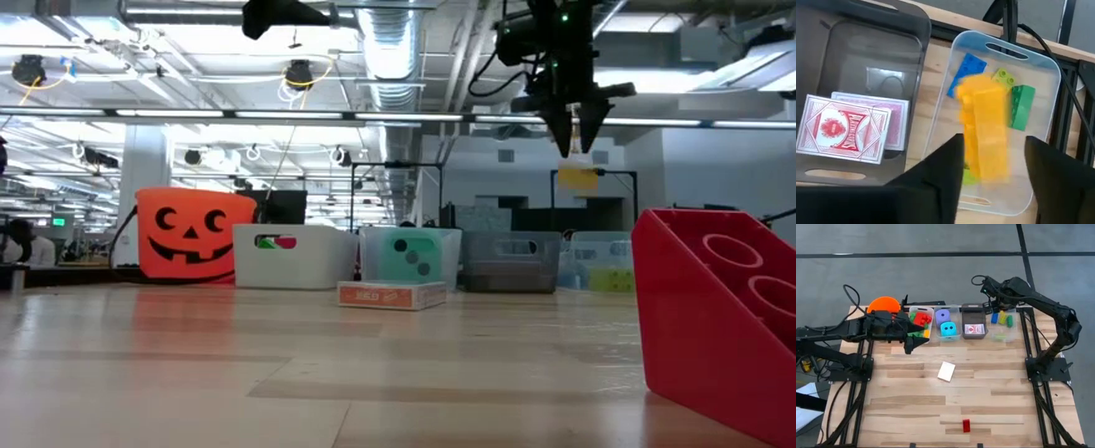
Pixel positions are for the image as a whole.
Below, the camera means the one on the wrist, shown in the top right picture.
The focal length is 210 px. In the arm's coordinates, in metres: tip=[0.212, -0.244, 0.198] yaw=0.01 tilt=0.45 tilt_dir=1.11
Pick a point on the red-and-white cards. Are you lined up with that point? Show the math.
Red-and-white cards: at (844, 128)
Spot straight below the gripper: (952, 124)
Offset right in the picture ≈ -0.128 m
Offset up in the picture ≈ -0.003 m
Picture right, in the arm's axes = (cos(yaw), sin(yaw)) = (cos(0.01), sin(0.01)) = (1.000, 0.010)
Picture up, in the arm's axes = (-sin(yaw), cos(yaw)) = (-0.010, 1.000)
Move = offset right × picture right + offset up × picture up = -0.128 × (1.000, 0.010) + (-0.003) × (-0.010, 1.000) = (-0.128, -0.004) m
Target = tip + move = (0.212, -0.244) + (-0.128, -0.004) = (0.084, -0.248) m
Distance to move = √((-0.128)² + (-0.004)²) = 0.128 m
Lined up (within 0.02 m)? 0.128 ≥ 0.02, so no
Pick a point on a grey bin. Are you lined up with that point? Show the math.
Grey bin: at (851, 61)
Spot straight below the gripper: (952, 124)
Offset right in the picture ≈ -0.136 m
Offset up in the picture ≈ 0.084 m
Picture right, in the arm's axes = (cos(yaw), sin(yaw)) = (cos(0.01), sin(0.01)) = (1.000, 0.010)
Picture up, in the arm's axes = (-sin(yaw), cos(yaw)) = (-0.010, 1.000)
Move = offset right × picture right + offset up × picture up = -0.136 × (1.000, 0.010) + 0.084 × (-0.010, 1.000) = (-0.137, 0.083) m
Target = tip + move = (0.212, -0.244) + (-0.137, 0.083) = (0.075, -0.161) m
Distance to move = √((-0.137)² + 0.083²) = 0.160 m
Lined up (within 0.02 m)? 0.160 ≥ 0.02, so no
